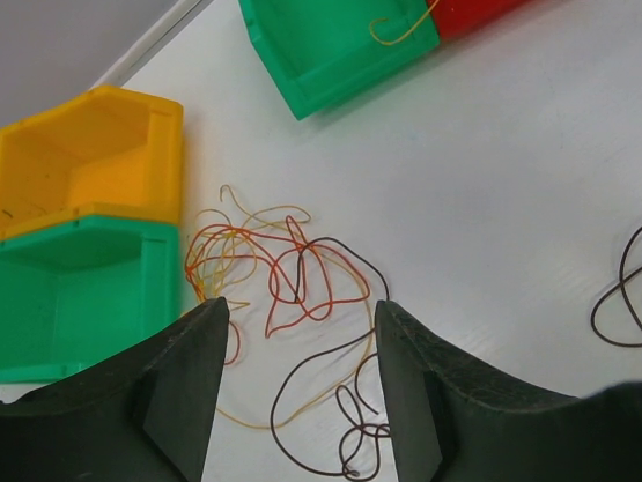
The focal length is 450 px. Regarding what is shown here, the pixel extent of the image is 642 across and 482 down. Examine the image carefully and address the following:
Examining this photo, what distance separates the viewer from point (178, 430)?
3.89 inches

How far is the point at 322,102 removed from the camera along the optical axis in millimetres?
359

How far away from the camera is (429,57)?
0.359m

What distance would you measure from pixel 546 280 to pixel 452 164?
10.2 cm

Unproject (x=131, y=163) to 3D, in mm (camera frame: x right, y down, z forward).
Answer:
(-192, -78, 458)

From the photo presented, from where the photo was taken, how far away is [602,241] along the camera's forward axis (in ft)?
0.903

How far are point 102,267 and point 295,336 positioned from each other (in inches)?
8.68

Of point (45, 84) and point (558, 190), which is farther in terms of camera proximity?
point (45, 84)

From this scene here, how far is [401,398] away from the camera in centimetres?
10.5

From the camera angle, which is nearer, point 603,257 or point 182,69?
point 603,257

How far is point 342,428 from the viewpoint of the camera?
0.303m

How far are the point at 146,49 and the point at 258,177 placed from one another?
10.10 inches

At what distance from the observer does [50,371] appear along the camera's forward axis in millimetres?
321

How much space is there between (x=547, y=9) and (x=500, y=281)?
203 millimetres

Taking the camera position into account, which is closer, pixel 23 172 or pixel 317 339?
pixel 317 339

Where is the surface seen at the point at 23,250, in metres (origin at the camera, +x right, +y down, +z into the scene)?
(-0.255, 0.008, 0.382)

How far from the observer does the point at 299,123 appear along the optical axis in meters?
0.392
